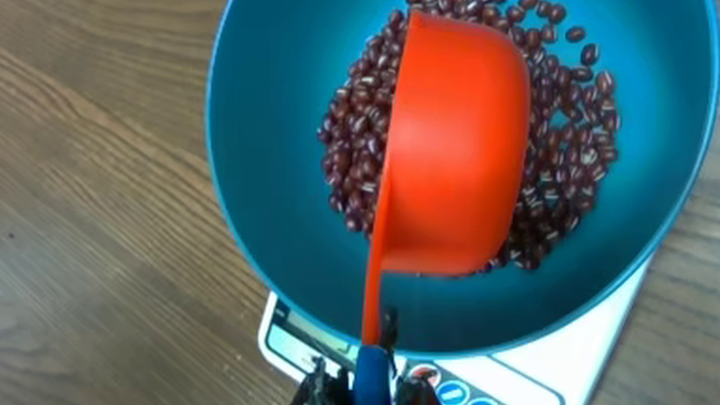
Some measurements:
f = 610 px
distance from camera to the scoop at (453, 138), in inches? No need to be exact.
6 in

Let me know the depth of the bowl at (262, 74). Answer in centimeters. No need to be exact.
24 cm

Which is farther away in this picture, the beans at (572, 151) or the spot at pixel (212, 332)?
The spot at pixel (212, 332)

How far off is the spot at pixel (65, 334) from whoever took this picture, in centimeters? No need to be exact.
41 cm

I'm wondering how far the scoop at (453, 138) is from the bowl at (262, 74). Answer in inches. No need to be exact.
5 in

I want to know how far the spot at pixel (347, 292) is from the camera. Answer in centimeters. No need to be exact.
22 cm

